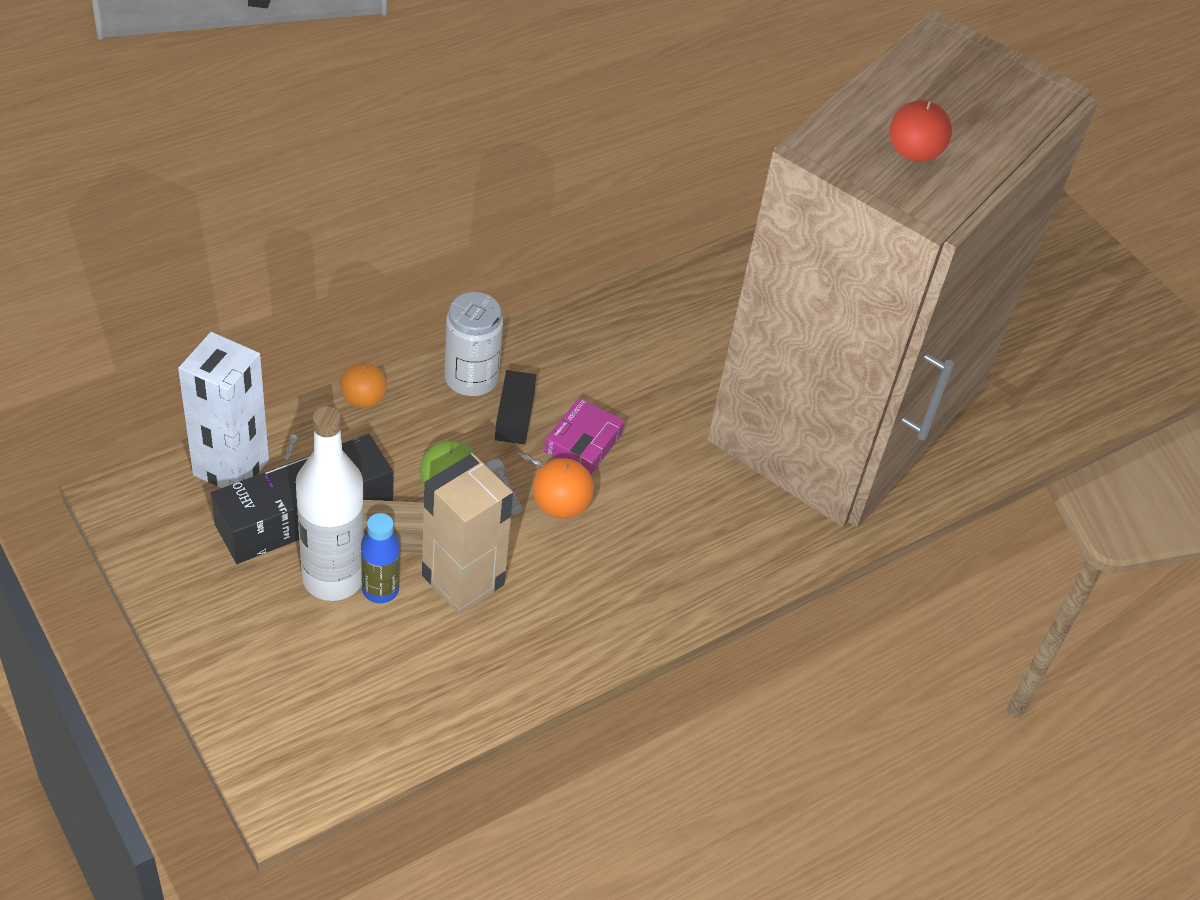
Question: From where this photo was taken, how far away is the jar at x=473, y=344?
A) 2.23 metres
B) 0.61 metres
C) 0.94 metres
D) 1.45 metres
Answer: A

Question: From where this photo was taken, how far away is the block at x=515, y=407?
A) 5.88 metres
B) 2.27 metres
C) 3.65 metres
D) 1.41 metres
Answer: B

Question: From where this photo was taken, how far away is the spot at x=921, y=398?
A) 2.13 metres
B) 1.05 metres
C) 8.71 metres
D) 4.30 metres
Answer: A

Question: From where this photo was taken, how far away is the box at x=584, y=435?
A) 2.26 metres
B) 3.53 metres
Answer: A

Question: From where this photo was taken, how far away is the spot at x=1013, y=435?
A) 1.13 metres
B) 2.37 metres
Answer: B

